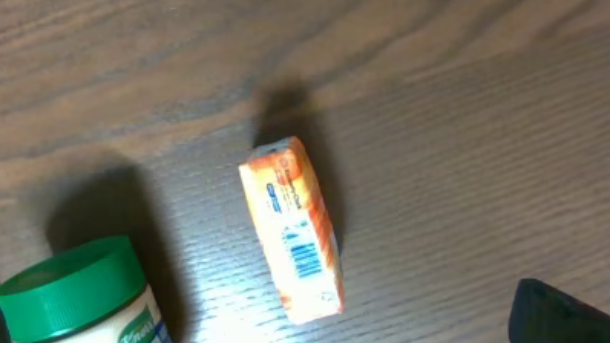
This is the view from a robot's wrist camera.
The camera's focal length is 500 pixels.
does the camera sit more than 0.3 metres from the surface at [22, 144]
No
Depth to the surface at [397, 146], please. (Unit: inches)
10.2 inches
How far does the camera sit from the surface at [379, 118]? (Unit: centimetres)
25.7 centimetres
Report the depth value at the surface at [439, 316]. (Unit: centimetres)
27.6 centimetres
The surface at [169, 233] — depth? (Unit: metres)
0.261 metres
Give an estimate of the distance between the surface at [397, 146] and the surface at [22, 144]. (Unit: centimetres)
19.7 centimetres
